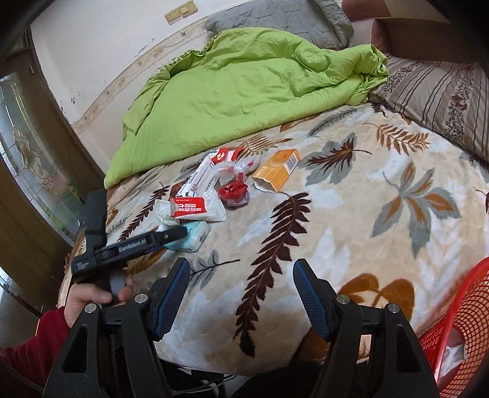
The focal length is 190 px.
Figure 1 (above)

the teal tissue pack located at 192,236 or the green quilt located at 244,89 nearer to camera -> teal tissue pack
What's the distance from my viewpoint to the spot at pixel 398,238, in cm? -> 15.8
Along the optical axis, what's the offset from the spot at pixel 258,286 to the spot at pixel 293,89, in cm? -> 32.8
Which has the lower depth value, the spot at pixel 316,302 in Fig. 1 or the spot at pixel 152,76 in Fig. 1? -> spot at pixel 316,302 in Fig. 1
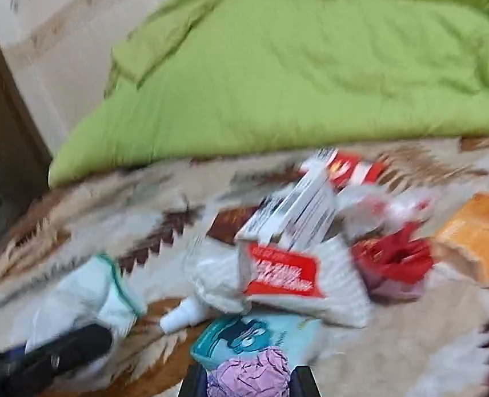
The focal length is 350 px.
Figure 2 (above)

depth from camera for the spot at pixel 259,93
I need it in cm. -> 58.2
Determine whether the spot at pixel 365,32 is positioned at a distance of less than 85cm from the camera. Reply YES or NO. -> YES
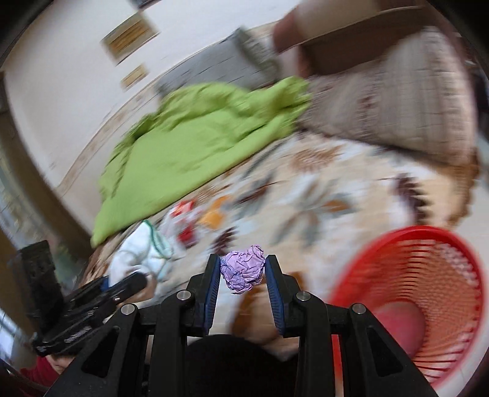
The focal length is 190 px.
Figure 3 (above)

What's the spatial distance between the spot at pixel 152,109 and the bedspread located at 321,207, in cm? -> 107.5
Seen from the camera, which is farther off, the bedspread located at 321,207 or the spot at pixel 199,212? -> spot at pixel 199,212
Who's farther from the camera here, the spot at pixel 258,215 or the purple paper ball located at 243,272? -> spot at pixel 258,215
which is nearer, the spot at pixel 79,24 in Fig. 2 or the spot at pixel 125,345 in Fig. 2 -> spot at pixel 125,345 in Fig. 2
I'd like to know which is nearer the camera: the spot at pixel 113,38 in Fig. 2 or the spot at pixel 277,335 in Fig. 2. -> spot at pixel 277,335 in Fig. 2
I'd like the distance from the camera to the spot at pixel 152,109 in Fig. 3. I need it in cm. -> 90.6
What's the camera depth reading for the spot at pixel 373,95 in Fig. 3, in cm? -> 31.5
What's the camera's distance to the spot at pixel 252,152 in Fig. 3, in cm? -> 66.6
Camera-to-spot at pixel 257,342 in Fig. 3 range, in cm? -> 21.0
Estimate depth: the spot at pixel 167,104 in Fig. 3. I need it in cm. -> 81.1
